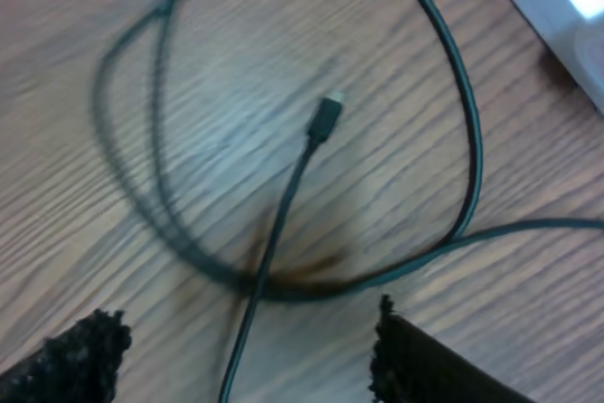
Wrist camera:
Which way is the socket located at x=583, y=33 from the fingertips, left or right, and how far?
Right by 141 mm.
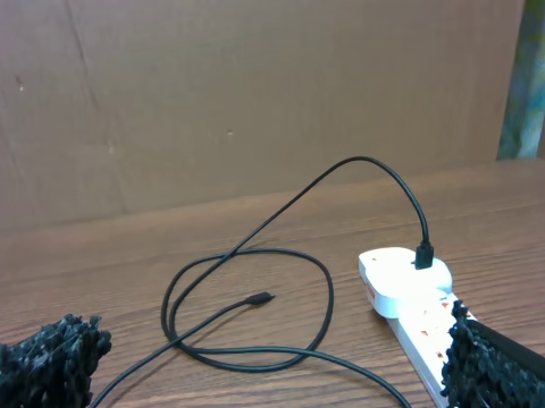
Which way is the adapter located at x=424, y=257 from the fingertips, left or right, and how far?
Right by 124 mm.
